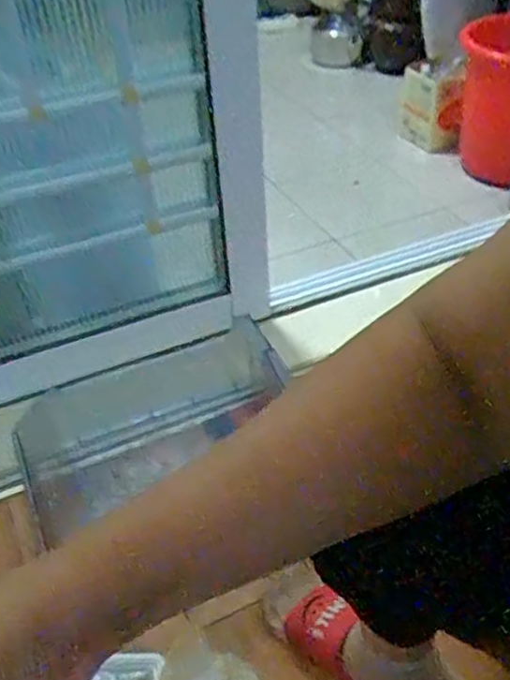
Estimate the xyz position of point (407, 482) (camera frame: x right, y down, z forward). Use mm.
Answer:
(80, 75, 337)

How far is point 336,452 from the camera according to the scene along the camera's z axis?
33.2 cm

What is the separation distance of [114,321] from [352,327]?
0.466 metres

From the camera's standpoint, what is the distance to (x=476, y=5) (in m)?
1.689

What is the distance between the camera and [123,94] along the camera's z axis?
3.052 ft

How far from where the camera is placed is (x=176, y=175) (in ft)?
3.369

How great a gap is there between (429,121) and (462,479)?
154.5 centimetres

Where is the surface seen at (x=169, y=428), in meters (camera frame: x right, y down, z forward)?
(-0.133, 0.142, 1.036)

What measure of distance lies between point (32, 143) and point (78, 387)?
14.11 inches

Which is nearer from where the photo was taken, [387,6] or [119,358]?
[119,358]

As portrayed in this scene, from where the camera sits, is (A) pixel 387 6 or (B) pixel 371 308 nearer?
(B) pixel 371 308

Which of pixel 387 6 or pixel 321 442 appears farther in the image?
pixel 387 6

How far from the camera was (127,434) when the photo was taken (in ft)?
3.353

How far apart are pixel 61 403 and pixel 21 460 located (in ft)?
0.336

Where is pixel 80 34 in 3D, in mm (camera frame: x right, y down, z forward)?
(-207, -362, 834)

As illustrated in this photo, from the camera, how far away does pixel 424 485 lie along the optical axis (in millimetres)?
336

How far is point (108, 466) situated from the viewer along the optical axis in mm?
988

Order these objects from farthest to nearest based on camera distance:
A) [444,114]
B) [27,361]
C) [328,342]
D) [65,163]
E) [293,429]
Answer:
[444,114] > [328,342] > [27,361] > [65,163] > [293,429]

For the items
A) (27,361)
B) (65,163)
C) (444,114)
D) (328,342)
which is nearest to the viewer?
(65,163)

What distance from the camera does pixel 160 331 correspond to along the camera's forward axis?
1162mm

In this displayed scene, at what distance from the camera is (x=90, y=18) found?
0.829 metres

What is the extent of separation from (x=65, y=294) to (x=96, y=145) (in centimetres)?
25.2
